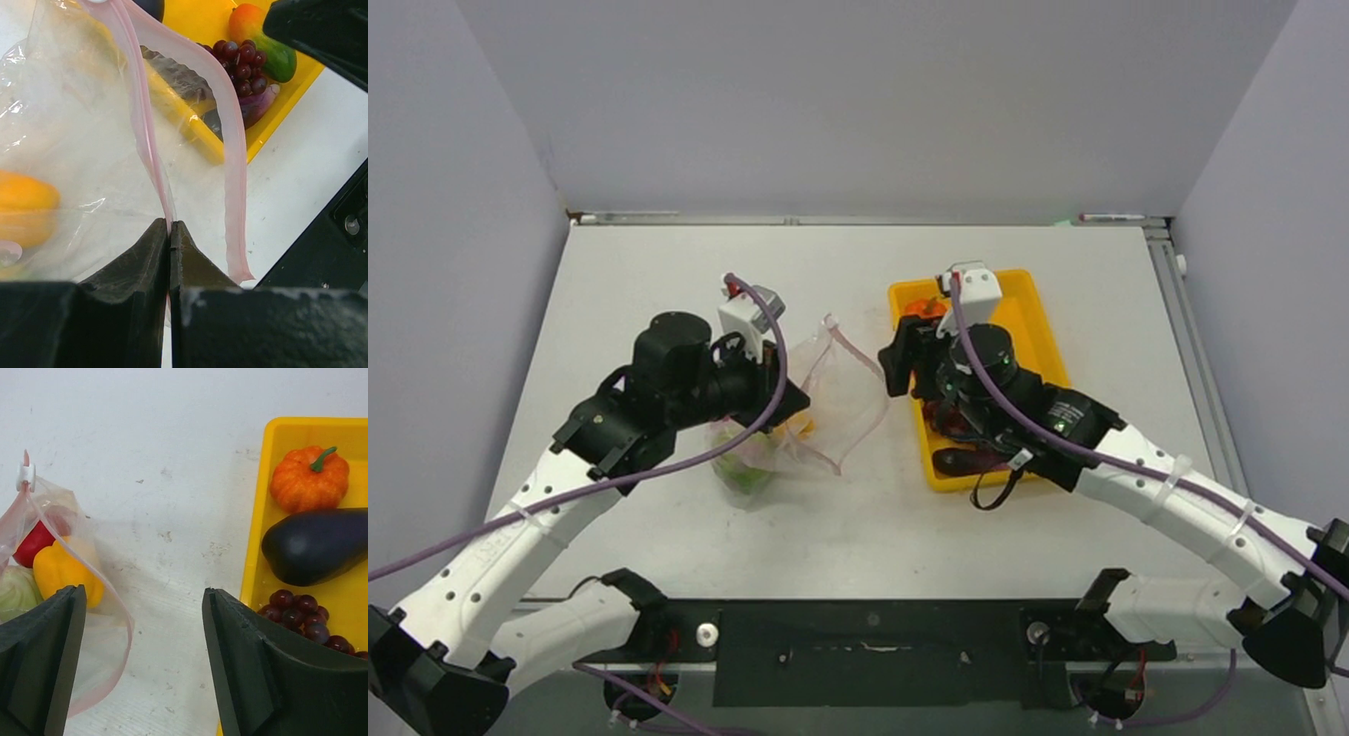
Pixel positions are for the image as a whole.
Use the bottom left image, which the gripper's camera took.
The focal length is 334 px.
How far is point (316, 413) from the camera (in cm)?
44.2
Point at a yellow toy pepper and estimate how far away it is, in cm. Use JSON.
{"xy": [64, 571], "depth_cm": 36.6}
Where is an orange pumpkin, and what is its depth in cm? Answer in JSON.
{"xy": [310, 479], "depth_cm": 35.5}
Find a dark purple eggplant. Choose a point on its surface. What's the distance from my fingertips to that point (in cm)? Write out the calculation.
Where the fingertips would meet: at (142, 592), depth ≈ 14.9 cm
Dark purple eggplant: at (325, 544), depth ≈ 31.6 cm
Ahead = object depth - fingertip depth = 31.6 - 14.9 = 16.7 cm
Right of the fingertips ≈ 17.1 cm
Down from the fingertips ≈ -2.5 cm
Distance = √(ahead² + right² + down²) = √(16.7² + 17.1² + (-2.5)²) = 24.0 cm
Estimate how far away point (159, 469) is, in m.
0.478
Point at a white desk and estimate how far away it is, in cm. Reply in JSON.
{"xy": [172, 445], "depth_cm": 48.6}
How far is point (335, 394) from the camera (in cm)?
44.4
